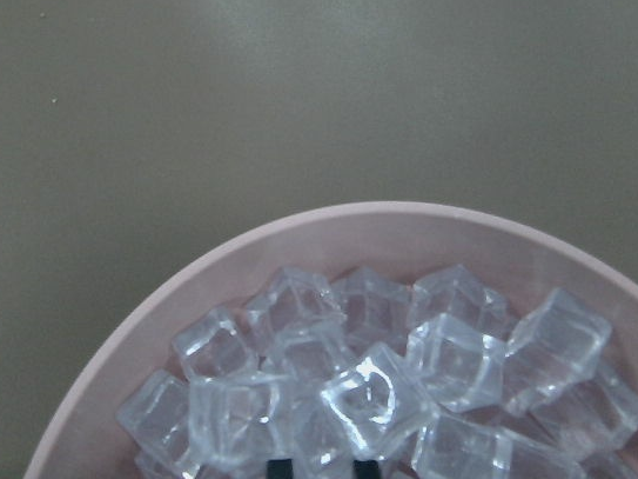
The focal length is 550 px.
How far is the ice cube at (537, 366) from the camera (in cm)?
16.5
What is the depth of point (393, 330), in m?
0.183
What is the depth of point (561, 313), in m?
0.166
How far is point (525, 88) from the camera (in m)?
0.285
